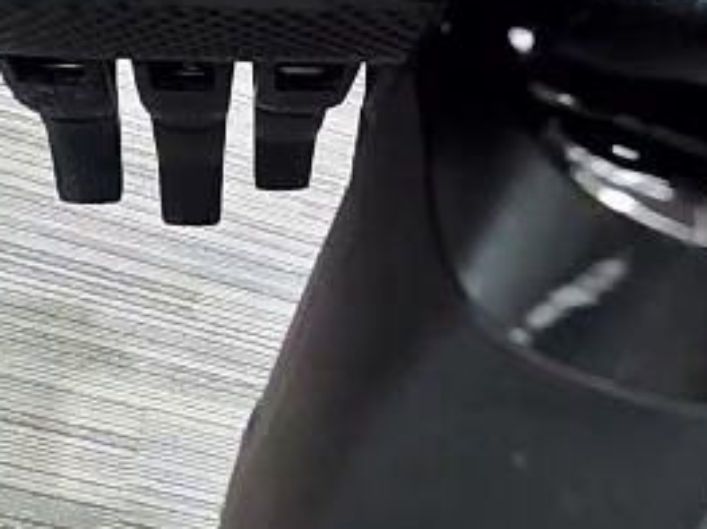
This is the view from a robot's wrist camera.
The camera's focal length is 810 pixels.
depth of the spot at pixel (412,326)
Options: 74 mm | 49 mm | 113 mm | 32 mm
74 mm
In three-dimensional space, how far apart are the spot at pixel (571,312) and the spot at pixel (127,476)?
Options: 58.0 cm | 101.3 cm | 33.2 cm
58.0 cm
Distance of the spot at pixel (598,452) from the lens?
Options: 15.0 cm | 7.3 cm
7.3 cm
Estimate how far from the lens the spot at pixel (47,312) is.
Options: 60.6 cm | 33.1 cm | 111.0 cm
60.6 cm
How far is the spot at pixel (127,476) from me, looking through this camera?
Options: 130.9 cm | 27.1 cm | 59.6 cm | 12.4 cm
59.6 cm
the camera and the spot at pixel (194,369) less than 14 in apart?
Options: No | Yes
No
